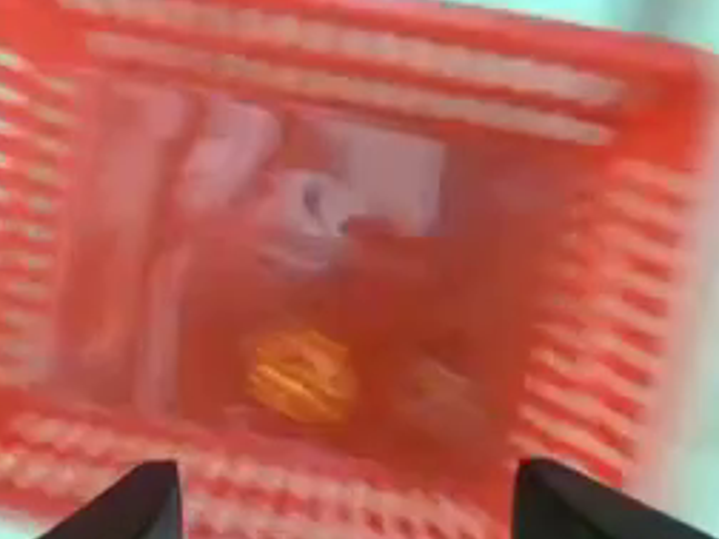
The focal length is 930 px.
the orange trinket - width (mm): 27
